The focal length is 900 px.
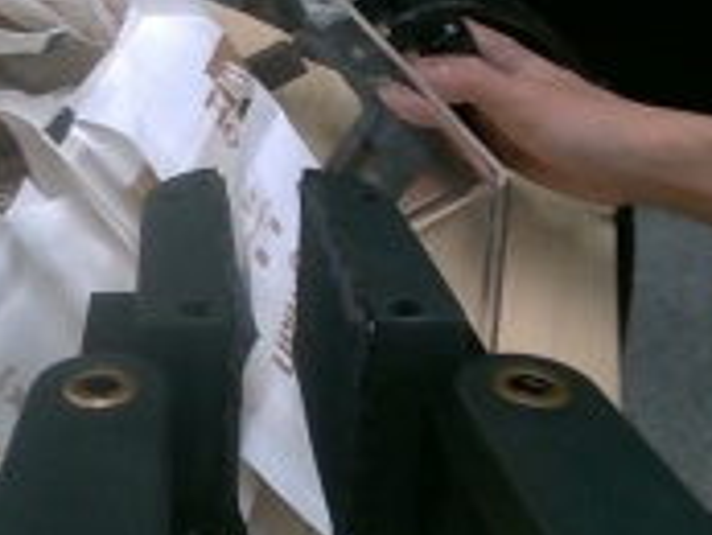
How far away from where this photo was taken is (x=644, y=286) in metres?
1.659

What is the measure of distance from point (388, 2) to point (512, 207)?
0.159 metres

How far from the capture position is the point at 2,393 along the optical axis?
3.73 inches

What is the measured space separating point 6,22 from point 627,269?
0.464 meters

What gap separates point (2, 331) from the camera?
99 millimetres

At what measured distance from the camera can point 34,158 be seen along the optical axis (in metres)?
0.120

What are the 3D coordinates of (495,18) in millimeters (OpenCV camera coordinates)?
(64, -118, 435)

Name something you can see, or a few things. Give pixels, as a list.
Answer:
- white packet (236,141)

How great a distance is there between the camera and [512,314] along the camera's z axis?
46.2cm

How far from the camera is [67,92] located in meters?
0.133

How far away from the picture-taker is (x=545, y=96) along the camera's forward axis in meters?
0.425

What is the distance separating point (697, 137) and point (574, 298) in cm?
10.2

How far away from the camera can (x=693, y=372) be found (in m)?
1.553

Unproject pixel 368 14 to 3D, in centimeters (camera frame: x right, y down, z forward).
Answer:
(0.5, -11.7, 41.5)
